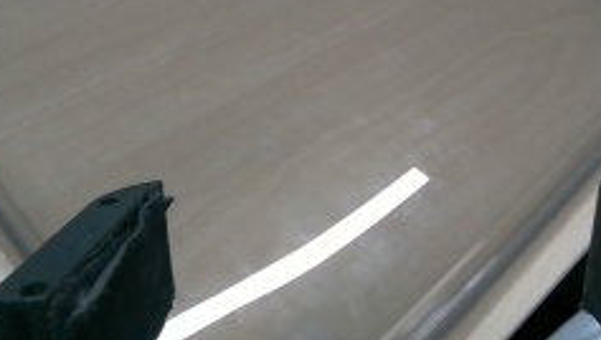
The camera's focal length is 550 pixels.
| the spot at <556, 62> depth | 0.22 metres |
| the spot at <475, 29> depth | 0.22 metres |
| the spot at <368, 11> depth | 0.22 metres |
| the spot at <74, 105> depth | 0.18 metres |
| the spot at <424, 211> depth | 0.17 metres |
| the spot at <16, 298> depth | 0.06 metres |
